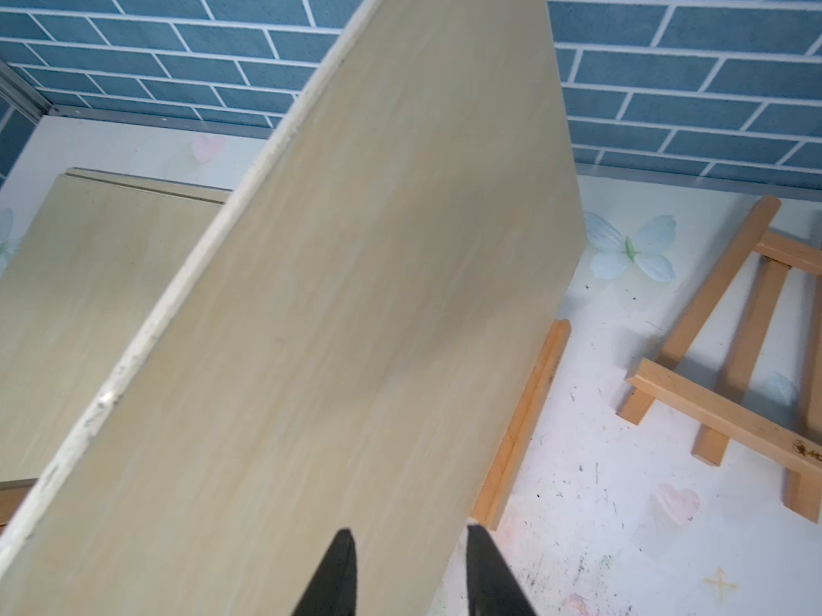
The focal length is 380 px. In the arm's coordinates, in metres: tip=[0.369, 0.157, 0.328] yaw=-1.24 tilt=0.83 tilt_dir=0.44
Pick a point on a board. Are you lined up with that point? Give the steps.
Board: at (306, 403)
Spot straight below the gripper: (433, 504)
Error right in the picture ≈ -0.045 m
Error up in the picture ≈ 0.041 m
Picture right, in the arm's axes = (cos(yaw), sin(yaw)) = (cos(-1.24), sin(-1.24)) = (0.325, -0.946)
Picture up, in the arm's axes = (-sin(yaw), cos(yaw)) = (0.946, 0.325)
Move = error right * picture right + error up * picture up = -0.045 * (0.325, -0.946) + 0.041 * (0.946, 0.325) = (0.024, 0.056) m
Target = tip + move = (0.369, 0.157) + (0.024, 0.056) = (0.393, 0.213) m
Distance to move = sqrt(0.024^2 + 0.056^2) = 0.061 m
Lined up (within 0.02 m)? 0.061 >= 0.02, so no
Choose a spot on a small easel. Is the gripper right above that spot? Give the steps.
Small easel: at (815, 466)
Spot straight below the gripper: (433, 504)
Error right in the picture ≈ 0.323 m
Error up in the picture ≈ 0.030 m
Picture right, in the arm's axes = (cos(yaw), sin(yaw)) = (cos(-1.24), sin(-1.24)) = (0.325, -0.946)
Picture up, in the arm's axes = (-sin(yaw), cos(yaw)) = (0.946, 0.325)
Move = error right * picture right + error up * picture up = 0.323 * (0.325, -0.946) + 0.030 * (0.946, 0.325) = (0.133, -0.296) m
Target = tip + move = (0.369, 0.157) + (0.133, -0.296) = (0.502, -0.139) m
Distance to move = sqrt(0.133^2 + (-0.296)^2) = 0.325 m
Lined up (within 0.02 m)? 0.325 >= 0.02, so no
